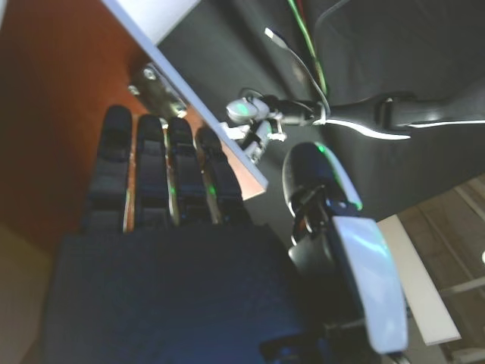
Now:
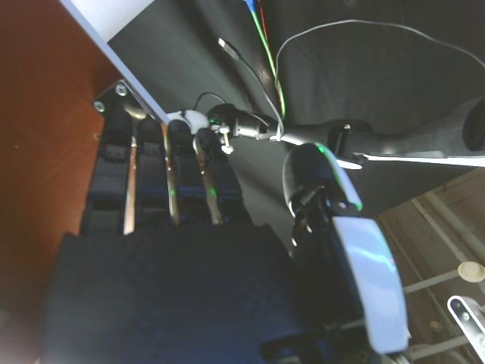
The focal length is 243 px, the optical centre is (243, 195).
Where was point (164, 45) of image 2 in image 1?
[205, 43]
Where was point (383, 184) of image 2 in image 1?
[424, 170]
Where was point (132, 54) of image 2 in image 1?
[178, 54]
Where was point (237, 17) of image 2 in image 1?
[272, 12]
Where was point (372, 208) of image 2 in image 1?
[414, 195]
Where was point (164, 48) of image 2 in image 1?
[205, 47]
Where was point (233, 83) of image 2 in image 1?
[269, 74]
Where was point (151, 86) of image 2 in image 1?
[195, 82]
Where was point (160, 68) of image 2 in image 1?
[202, 65]
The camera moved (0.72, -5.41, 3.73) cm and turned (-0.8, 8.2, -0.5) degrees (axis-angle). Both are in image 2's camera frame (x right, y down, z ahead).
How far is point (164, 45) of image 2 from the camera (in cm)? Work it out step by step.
In image 1: (205, 43)
Lens distortion: too large to triangulate
Estimated depth ≈ 59.9 cm
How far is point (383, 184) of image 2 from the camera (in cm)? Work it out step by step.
In image 1: (424, 170)
Lens distortion: too large to triangulate
Estimated depth ≈ 83.9 cm
